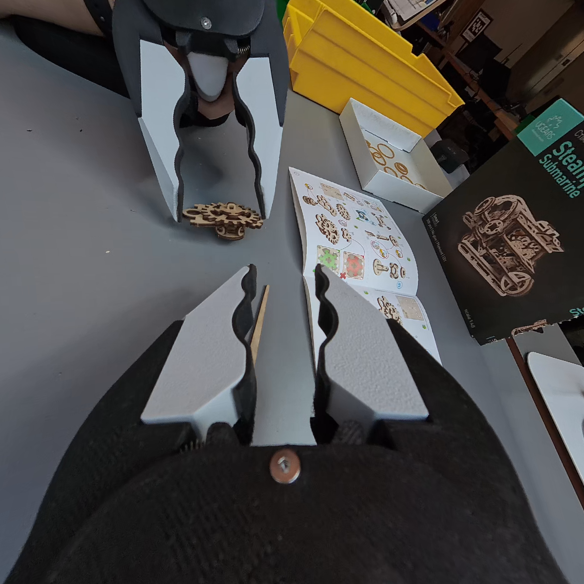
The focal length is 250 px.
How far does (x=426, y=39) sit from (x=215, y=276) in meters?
4.592

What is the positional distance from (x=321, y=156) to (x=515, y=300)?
282mm

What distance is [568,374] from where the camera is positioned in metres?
0.344

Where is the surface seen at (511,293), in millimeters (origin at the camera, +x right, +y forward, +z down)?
(224, 263, 2)

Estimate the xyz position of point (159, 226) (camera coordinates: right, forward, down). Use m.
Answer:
(-0.099, 0.187, -0.049)

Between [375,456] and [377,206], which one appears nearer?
[375,456]

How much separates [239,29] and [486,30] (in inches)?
221.59

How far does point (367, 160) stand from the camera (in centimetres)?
34.3

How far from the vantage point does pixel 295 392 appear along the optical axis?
173 millimetres

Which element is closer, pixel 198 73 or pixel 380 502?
pixel 380 502

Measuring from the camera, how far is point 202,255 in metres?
0.191

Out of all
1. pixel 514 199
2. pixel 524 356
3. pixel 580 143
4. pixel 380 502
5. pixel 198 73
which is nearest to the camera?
pixel 380 502

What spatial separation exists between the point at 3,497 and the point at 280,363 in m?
0.135

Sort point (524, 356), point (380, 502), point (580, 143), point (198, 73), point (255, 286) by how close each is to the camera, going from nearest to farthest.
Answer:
point (380, 502)
point (255, 286)
point (198, 73)
point (580, 143)
point (524, 356)

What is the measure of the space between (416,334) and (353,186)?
211 mm

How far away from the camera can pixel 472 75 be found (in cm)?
201.2

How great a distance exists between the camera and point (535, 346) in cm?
34.9

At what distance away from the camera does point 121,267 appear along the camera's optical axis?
0.161m

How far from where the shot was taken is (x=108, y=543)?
41 mm

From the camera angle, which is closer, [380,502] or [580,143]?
[380,502]

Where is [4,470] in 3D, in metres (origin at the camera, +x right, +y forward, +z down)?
(-0.117, 0.103, 0.072)

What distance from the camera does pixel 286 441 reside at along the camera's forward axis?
156 mm

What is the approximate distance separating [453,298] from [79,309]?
0.362m
